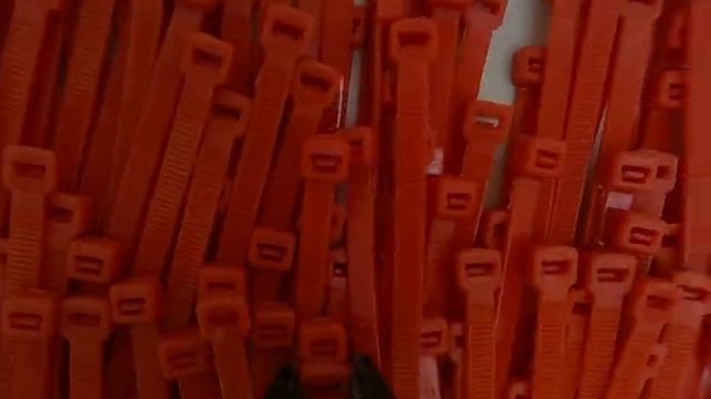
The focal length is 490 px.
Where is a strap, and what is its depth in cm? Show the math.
Location: (287, 31)
Edges: (234, 263), (293, 8)
Span in the image = √((293 - 234)² + (263 - 8)²) = 262 px
True span ≈ 5.2 cm
Depth = focal length × true span / span in the image = 490 × 5.2 / 262 = 9.7 cm
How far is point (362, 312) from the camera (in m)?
0.100
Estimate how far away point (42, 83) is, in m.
0.094
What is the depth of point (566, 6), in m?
0.104
